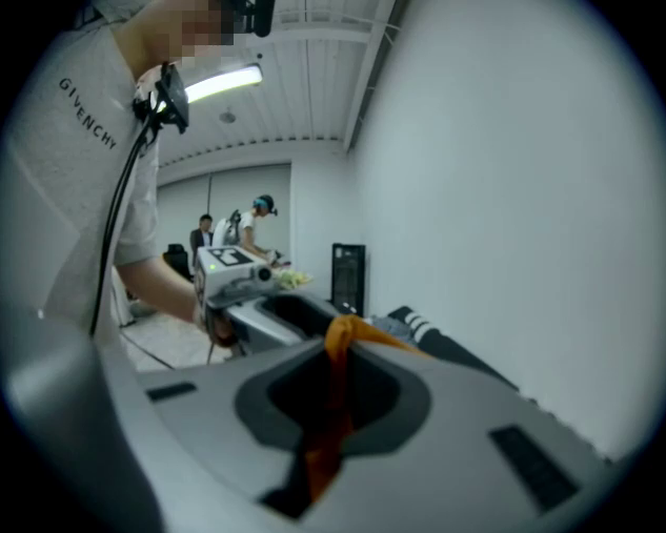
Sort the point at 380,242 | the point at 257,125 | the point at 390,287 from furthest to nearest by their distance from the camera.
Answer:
the point at 257,125 > the point at 380,242 > the point at 390,287

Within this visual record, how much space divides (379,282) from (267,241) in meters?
2.134

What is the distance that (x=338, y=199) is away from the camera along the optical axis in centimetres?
247.5

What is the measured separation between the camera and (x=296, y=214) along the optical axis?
2.484m

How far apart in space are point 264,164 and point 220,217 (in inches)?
51.74

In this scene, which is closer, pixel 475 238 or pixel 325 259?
pixel 475 238

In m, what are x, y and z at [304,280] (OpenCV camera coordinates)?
(-0.252, 0.122, 1.392)

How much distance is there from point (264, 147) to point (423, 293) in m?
3.227

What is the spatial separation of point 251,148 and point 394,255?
10.003 ft

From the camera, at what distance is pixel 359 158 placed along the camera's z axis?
203.9cm

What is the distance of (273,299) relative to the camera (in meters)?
0.175

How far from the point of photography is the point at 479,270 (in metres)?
0.414

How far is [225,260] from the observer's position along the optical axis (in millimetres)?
171

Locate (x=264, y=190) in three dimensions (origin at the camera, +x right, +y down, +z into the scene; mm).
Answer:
(-1261, -1383, 2608)

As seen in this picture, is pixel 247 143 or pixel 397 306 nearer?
pixel 397 306

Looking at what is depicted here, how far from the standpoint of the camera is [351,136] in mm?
2132

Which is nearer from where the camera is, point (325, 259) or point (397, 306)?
point (397, 306)

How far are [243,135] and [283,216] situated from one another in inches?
62.42

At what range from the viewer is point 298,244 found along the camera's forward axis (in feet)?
8.287

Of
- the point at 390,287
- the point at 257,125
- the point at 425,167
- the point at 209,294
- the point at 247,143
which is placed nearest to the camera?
the point at 209,294

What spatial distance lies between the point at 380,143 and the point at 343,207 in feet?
4.298

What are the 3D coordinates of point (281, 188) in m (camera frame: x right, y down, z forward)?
(-0.938, -1.402, 2.613)

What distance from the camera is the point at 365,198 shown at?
6.040 feet
